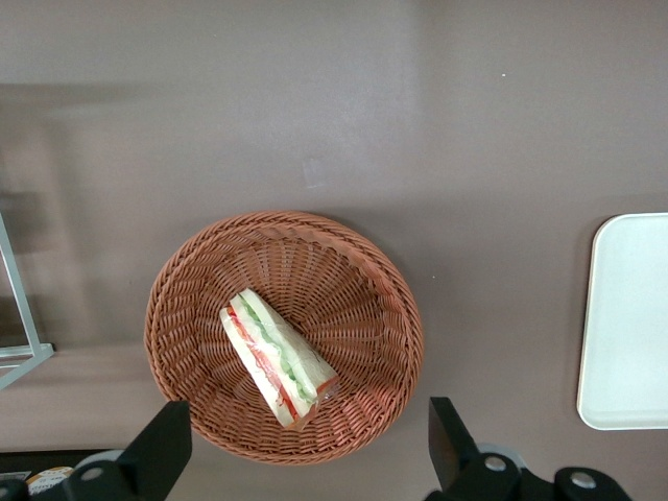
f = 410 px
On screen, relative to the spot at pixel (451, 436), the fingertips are higher.
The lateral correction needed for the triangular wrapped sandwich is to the left.
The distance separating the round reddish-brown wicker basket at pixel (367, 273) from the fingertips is 27 centimeters.
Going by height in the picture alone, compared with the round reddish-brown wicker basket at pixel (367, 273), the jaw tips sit lower.
